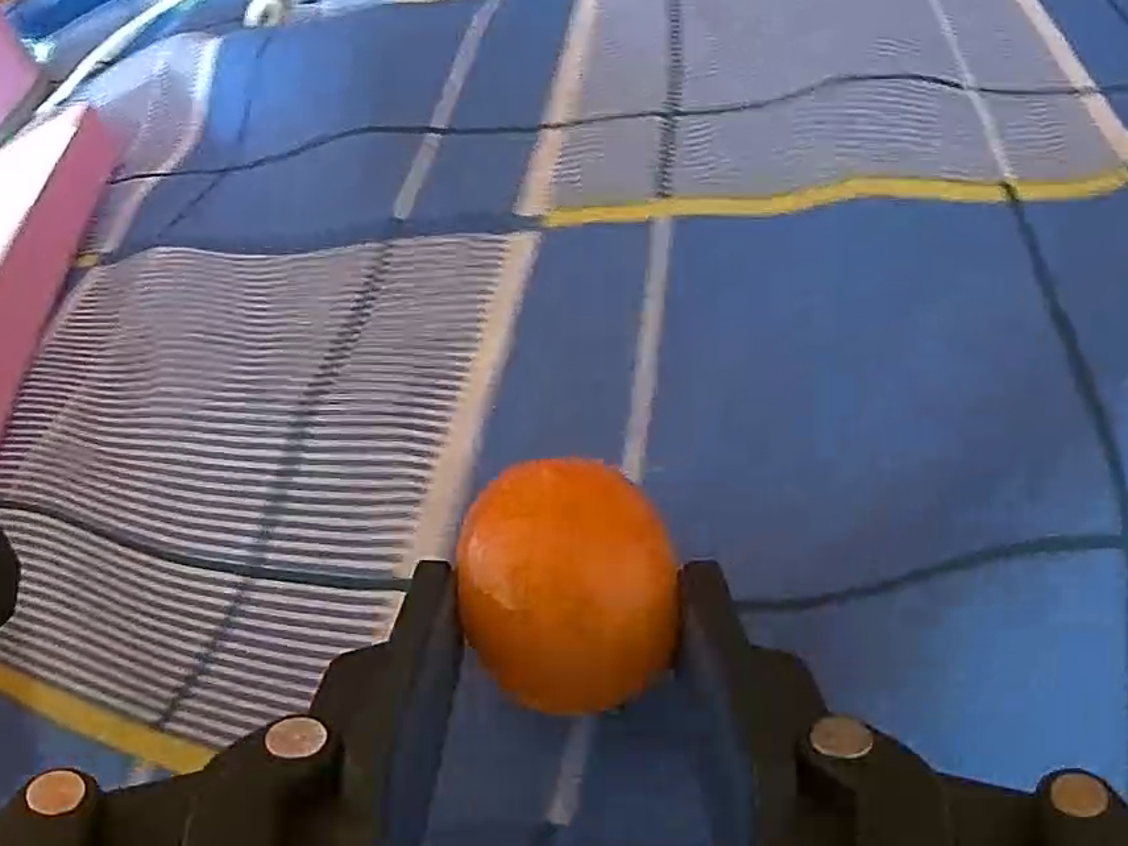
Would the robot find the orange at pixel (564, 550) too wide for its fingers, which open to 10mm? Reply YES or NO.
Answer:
YES.
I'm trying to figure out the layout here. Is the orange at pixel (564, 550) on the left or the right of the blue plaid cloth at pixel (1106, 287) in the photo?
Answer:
Left.
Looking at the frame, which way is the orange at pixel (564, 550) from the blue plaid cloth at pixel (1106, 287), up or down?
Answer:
Down.
